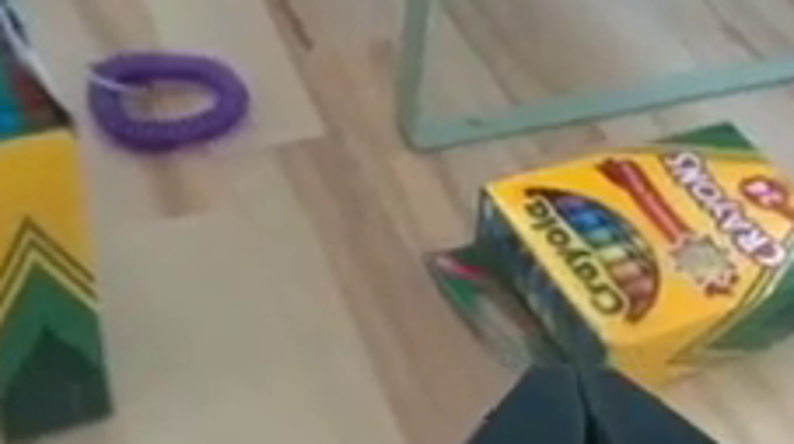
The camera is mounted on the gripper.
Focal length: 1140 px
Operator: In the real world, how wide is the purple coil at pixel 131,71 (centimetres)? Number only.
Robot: 5
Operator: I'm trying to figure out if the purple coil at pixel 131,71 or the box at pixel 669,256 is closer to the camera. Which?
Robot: box
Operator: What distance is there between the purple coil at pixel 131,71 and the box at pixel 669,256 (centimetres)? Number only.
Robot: 20
